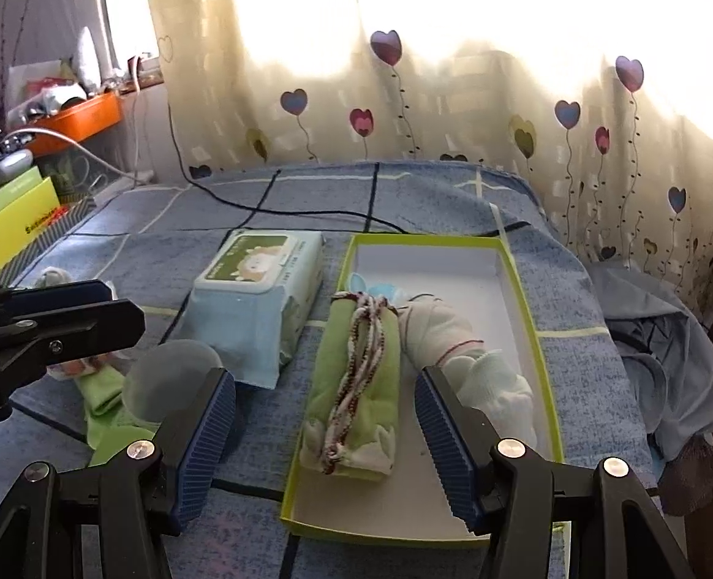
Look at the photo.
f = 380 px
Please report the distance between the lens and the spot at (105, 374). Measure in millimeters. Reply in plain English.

Along the camera's viewing axis, the spot at (105, 374) is 269 mm out.

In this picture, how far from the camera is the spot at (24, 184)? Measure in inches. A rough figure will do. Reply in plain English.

The camera is separated from the spot at (24, 184) by 19 in.

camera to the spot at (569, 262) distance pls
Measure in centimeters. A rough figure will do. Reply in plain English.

From where the picture was taken, the spot at (569, 262) is about 37 cm away.

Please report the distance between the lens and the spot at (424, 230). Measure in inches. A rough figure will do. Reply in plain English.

The distance from the camera to the spot at (424, 230) is 18 in.

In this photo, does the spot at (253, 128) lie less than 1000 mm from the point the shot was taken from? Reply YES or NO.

YES.

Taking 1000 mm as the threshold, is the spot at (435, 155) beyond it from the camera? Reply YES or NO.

NO.

